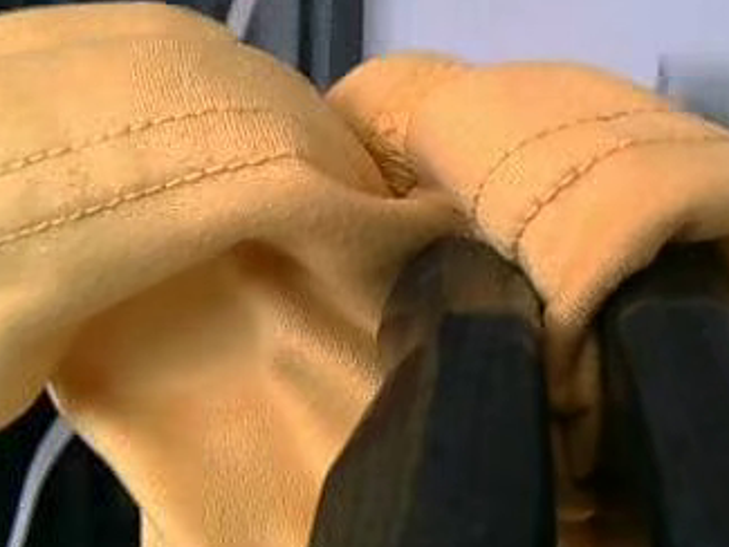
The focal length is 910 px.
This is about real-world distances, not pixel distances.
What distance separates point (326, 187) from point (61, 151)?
0.025 m

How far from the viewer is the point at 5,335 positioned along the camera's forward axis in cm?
9.4

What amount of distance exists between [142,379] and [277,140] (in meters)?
0.034

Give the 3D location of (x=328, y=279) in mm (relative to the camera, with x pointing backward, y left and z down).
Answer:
(-95, 3, 0)

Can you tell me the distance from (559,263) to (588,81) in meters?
0.026

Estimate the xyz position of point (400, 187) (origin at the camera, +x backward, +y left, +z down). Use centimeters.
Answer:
(-10.3, -0.4, -1.0)

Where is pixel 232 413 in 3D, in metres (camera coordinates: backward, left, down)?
(-0.107, 0.015, 0.016)

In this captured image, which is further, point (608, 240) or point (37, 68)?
point (37, 68)

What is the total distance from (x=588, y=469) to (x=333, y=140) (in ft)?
0.145

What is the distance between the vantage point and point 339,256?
92 millimetres

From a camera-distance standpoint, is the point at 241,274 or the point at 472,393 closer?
the point at 472,393

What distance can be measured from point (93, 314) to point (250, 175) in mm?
25

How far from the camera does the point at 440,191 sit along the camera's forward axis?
0.093 metres

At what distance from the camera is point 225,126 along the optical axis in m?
0.092

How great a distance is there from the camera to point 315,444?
104 millimetres

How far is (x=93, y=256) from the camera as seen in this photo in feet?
0.299

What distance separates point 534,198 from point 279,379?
0.133 feet

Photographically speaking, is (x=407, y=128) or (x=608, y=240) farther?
(x=407, y=128)

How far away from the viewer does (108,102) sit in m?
0.093

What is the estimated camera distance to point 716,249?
0.250 feet

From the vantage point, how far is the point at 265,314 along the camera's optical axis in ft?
0.335
